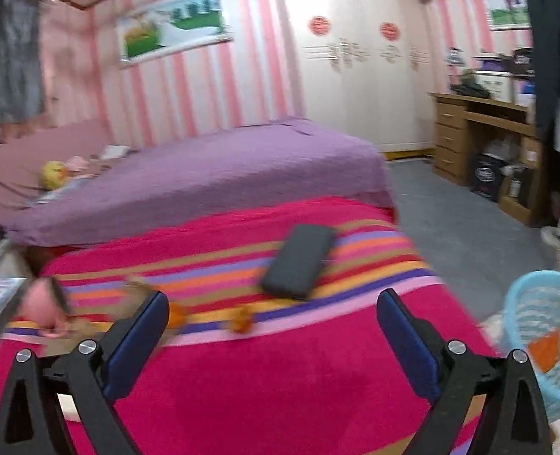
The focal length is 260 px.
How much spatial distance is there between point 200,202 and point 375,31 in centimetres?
238.3

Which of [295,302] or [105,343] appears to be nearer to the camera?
[105,343]

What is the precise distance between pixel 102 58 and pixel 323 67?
8.301 ft

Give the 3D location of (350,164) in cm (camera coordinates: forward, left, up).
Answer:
(102.8, -29.2, 25.7)

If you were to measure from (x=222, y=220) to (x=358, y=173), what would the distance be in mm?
738

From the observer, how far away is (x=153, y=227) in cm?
102.3

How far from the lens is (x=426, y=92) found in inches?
87.29

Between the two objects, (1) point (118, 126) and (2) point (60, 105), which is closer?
(2) point (60, 105)

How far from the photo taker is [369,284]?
0.314m

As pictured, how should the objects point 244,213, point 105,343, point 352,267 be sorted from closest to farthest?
1. point 105,343
2. point 352,267
3. point 244,213

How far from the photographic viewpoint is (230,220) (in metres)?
0.482

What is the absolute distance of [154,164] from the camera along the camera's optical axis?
1.470 m

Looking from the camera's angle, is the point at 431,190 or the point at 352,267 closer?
the point at 352,267

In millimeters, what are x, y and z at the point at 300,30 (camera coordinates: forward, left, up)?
(1851, -201, 1761)

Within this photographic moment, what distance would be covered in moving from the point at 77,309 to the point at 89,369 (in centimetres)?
39.4

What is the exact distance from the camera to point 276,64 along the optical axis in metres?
2.493

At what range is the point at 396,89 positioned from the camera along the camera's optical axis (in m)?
2.186

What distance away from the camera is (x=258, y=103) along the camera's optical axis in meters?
2.669

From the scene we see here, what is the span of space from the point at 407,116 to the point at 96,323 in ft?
9.461

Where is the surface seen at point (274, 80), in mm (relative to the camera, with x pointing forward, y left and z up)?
(2574, 53, 1624)

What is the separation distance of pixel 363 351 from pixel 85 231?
1.246 m

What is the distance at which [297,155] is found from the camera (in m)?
1.051

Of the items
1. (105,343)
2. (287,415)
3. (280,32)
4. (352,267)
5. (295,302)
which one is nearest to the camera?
(105,343)
